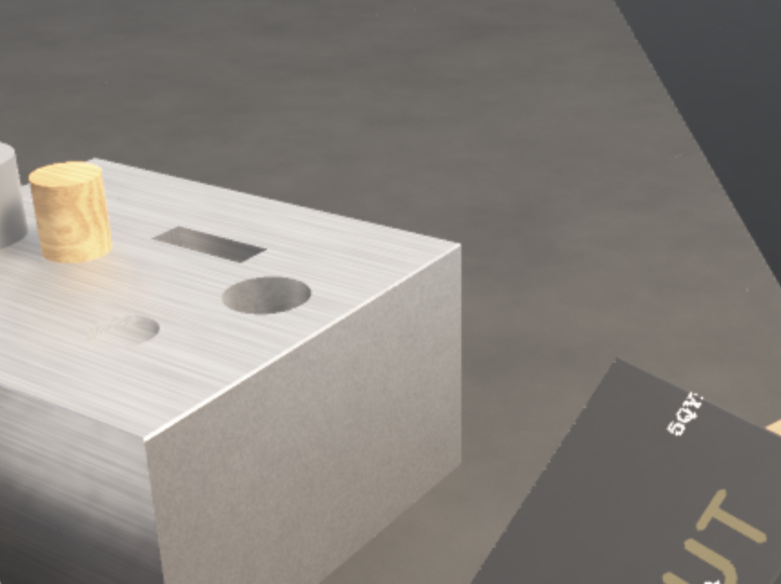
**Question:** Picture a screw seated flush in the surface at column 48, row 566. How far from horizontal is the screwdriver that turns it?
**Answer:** 0 deg

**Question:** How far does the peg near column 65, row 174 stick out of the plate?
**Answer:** 22 millimeters

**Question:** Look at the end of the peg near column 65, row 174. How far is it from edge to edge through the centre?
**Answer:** 20 millimeters

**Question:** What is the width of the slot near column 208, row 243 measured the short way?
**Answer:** 12 millimeters

